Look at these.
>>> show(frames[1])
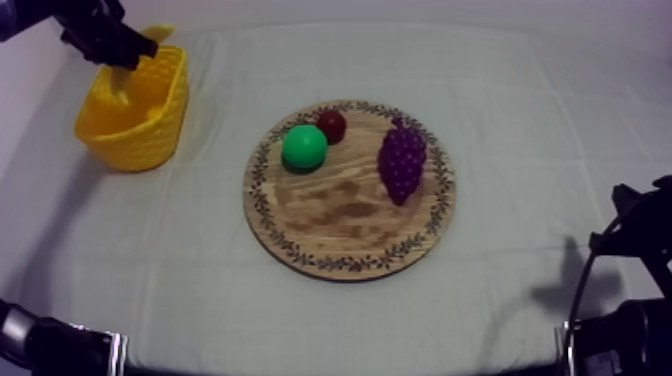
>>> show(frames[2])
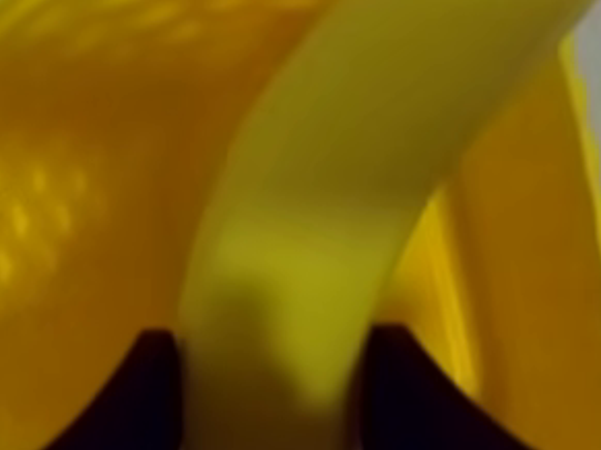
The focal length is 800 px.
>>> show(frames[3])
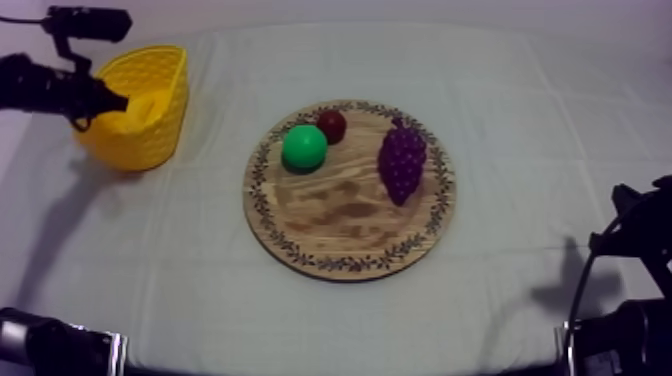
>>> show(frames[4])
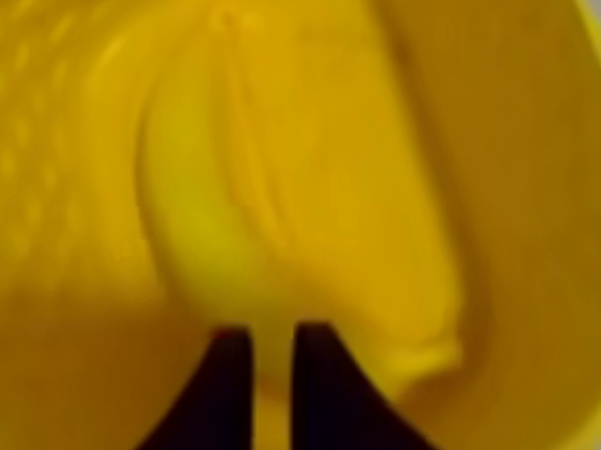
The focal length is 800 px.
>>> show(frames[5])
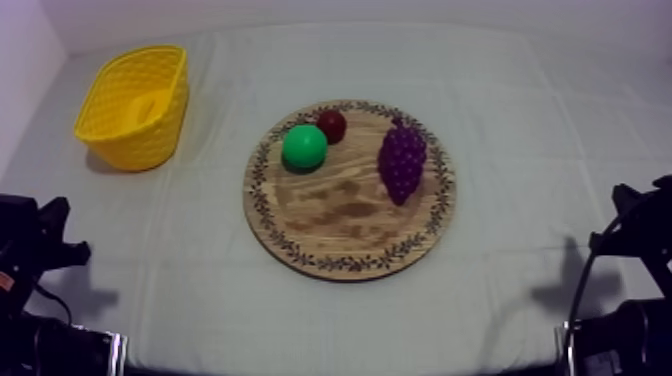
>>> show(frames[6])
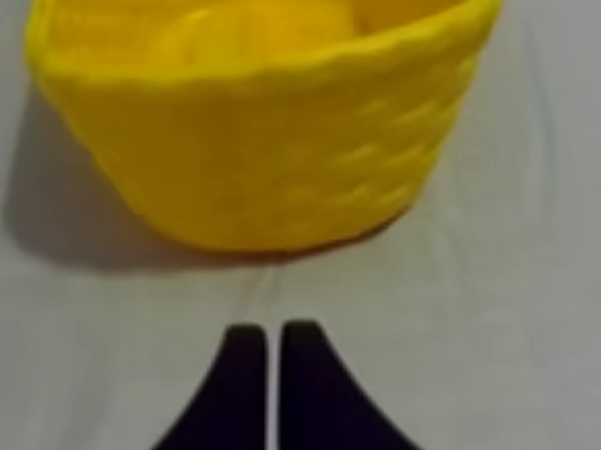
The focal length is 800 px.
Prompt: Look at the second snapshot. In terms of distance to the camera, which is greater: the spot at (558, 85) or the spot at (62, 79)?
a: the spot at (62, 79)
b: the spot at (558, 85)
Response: a

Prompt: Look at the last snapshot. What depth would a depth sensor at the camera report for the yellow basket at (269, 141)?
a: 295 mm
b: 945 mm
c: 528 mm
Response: a

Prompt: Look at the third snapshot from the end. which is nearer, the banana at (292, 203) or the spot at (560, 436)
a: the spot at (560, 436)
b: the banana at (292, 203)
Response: a

